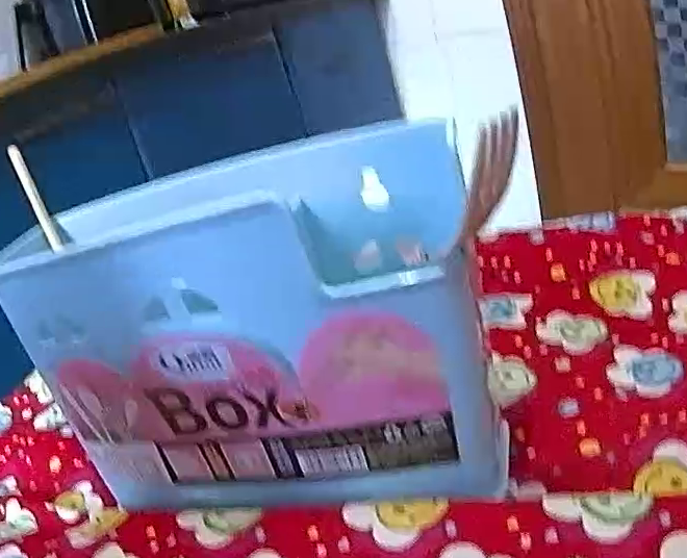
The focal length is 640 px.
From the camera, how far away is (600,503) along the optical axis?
19.7cm

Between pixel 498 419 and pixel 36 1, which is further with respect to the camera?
pixel 36 1

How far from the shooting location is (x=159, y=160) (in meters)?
0.889

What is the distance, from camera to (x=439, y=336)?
20.7 centimetres

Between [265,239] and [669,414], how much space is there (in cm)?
18.9

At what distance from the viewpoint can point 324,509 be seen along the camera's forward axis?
0.767ft

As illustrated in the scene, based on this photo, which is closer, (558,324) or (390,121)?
(558,324)

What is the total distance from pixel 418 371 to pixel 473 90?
4.276 ft

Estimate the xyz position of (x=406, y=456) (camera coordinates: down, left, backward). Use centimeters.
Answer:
(6.5, -2.3, -22.8)

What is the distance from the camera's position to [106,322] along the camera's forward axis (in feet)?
0.739

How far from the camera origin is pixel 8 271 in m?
0.230

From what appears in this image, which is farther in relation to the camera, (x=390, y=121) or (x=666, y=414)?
(x=390, y=121)

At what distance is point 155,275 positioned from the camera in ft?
0.688

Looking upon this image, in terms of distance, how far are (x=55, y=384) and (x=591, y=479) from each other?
0.745ft

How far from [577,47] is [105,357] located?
1.241 metres

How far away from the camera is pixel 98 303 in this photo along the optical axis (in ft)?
0.730

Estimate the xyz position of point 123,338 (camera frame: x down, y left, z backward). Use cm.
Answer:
(2.0, 8.1, -22.6)
